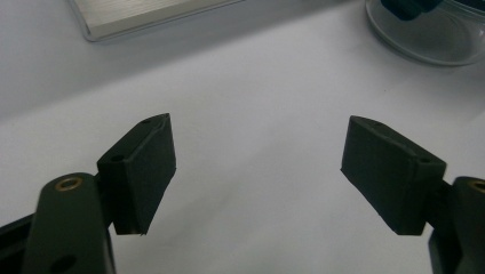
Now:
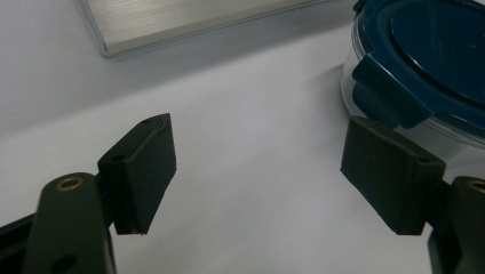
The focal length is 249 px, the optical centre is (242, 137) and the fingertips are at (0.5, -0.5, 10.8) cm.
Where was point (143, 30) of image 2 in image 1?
[129, 11]
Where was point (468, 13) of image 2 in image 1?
out of view
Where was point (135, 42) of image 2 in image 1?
[121, 25]
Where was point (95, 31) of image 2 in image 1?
[76, 13]
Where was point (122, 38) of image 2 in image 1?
[107, 20]
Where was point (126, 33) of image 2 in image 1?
[110, 15]
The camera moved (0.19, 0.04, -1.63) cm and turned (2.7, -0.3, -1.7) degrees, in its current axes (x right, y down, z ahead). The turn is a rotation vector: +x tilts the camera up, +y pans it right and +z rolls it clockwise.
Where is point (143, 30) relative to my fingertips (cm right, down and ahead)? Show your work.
Same point in image 1: (129, 11)
Lens distortion: small
With the camera's turn undone = (129, 11) rotated by (-2.7, 0.3, 1.7) degrees = (137, 23)
Disparity in y = 23 - 30 = -7 px, too small to triangulate
Depth ~ 21.3 cm
Right of the camera = (x - centre x) * depth / focal length = (143 - 242) * 21.3 / 249 = -8.5 cm
Down from the camera = (y - centre y) * depth / focal length = (30 - 137) * 21.3 / 249 = -9.2 cm
From the fingertips = (right, down, depth) - fingertips = (-8.5, -9.2, 21.3) - (0.5, -0.5, 10.8) = (-9.0, -8.7, 10.5) cm
If I closed now, would that point be between the fingertips? no
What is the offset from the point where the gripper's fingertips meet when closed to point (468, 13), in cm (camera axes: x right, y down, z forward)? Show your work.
Same point in image 1: out of view, so can't triangulate
Depth ~ 18.7 cm
Right of the camera ~ 17.1 cm
Down from the camera ~ -9.4 cm
From the fingertips = (right, down, depth) - fingertips = (17.1, -9.4, 18.7) - (0.5, -0.5, 10.8) = (16.6, -8.9, 7.9) cm
If I closed now, would that point be between the fingertips? no
